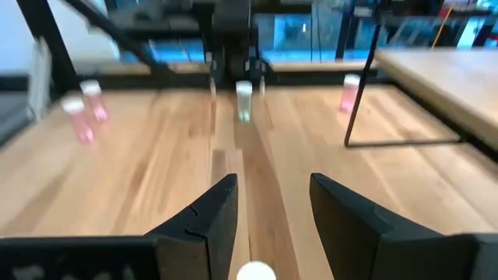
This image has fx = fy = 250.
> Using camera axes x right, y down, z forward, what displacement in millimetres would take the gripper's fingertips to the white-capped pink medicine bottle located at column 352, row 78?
[170, -134, 354]
